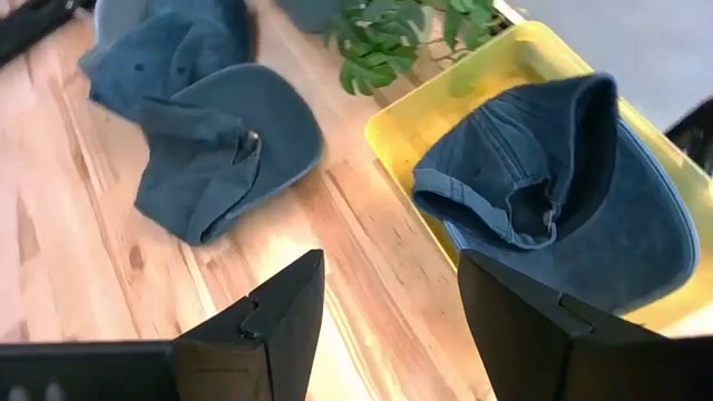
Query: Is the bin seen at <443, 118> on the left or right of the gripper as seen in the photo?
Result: right
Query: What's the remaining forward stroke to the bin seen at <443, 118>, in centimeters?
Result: 28.7 centimeters
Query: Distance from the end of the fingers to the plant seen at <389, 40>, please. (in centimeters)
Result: 27.7 centimeters
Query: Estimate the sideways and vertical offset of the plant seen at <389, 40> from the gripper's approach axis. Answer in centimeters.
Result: right by 1.3 centimeters and up by 7.7 centimeters
